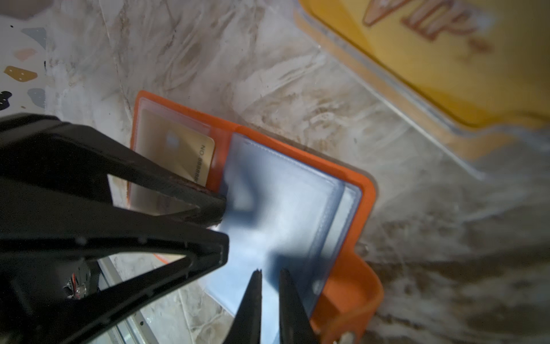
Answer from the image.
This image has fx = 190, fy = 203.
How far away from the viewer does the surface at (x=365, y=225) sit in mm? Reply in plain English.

It's roughly 81 mm from the lens.

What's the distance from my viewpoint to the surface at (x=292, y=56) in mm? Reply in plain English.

Close to 95 mm.

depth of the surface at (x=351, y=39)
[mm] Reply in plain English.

I'd estimate 70 mm.

